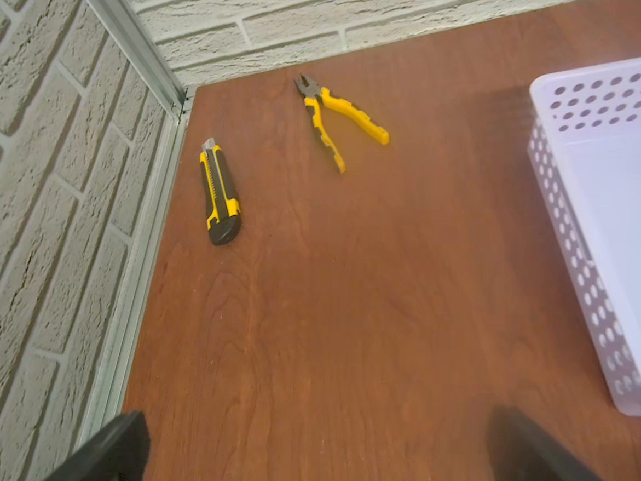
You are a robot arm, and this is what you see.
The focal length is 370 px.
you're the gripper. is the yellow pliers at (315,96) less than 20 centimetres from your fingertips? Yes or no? No
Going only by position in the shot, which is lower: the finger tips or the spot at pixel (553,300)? The finger tips
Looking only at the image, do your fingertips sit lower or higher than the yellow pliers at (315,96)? Lower
